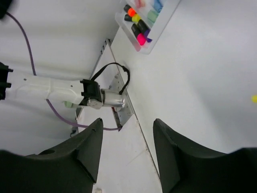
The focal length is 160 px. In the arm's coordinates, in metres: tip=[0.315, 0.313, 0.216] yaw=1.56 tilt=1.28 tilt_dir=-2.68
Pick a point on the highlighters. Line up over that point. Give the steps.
Highlighters: at (143, 26)
Spot straight below the gripper: (238, 121)
Offset right in the picture ≈ -0.230 m
Offset up in the picture ≈ 0.304 m
Picture right, in the arm's axes = (cos(yaw), sin(yaw)) = (cos(1.56), sin(1.56)) = (0.011, 1.000)
Picture up, in the arm's axes = (-sin(yaw), cos(yaw)) = (-1.000, 0.011)
Move = offset right × picture right + offset up × picture up = -0.230 × (0.011, 1.000) + 0.304 × (-1.000, 0.011) = (-0.307, -0.227) m
Goal = tip + move = (0.315, 0.313) + (-0.307, -0.227) = (0.008, 0.086) m
Length of the move = √((-0.307)² + (-0.227)²) = 0.382 m
Already lined up (within 0.02 m)? 0.382 ≥ 0.02, so no
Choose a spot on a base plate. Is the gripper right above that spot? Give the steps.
Base plate: at (121, 107)
Spot straight below the gripper: (238, 121)
Offset right in the picture ≈ -0.384 m
Offset up in the picture ≈ 0.061 m
Picture right, in the arm's axes = (cos(yaw), sin(yaw)) = (cos(1.56), sin(1.56)) = (0.011, 1.000)
Picture up, in the arm's axes = (-sin(yaw), cos(yaw)) = (-1.000, 0.011)
Move = offset right × picture right + offset up × picture up = -0.384 × (0.011, 1.000) + 0.061 × (-1.000, 0.011) = (-0.065, -0.383) m
Goal = tip + move = (0.315, 0.313) + (-0.065, -0.383) = (0.250, -0.070) m
Length of the move = √((-0.065)² + (-0.383)²) = 0.388 m
Lined up (within 0.02 m)? 0.388 ≥ 0.02, so no
